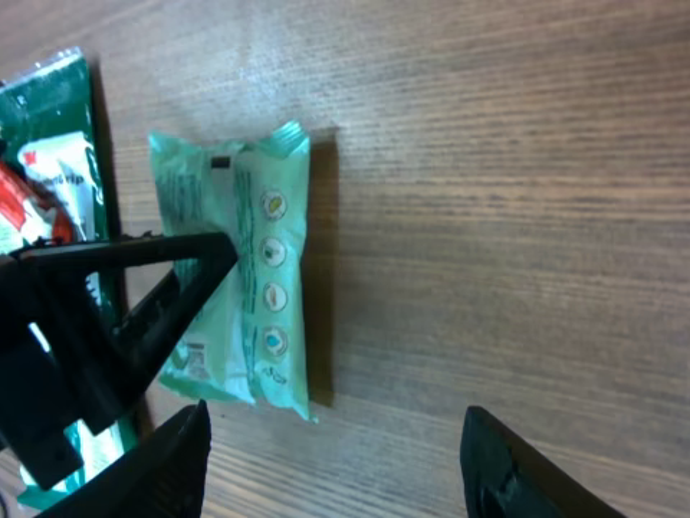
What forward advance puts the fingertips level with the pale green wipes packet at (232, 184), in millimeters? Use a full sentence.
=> To be level with the pale green wipes packet at (232, 184), the gripper must still advance 117 mm.
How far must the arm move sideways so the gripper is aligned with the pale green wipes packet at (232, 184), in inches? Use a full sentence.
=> With respect to the gripper tips, the lateral displacement of the pale green wipes packet at (232, 184) is 1.7 in left.
